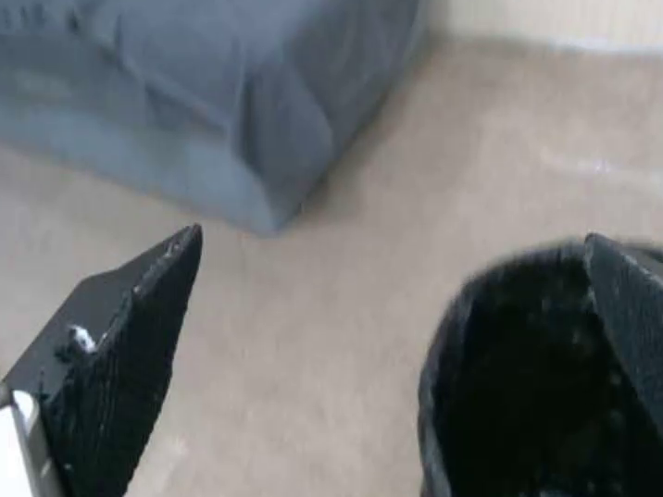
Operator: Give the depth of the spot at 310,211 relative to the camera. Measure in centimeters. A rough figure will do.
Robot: 91
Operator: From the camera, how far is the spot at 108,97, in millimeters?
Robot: 875
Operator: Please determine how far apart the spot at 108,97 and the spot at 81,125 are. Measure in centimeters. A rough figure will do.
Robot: 21
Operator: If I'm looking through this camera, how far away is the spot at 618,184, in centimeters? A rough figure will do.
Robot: 80
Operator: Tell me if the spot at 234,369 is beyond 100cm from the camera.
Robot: No.
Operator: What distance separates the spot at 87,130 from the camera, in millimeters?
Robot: 1038
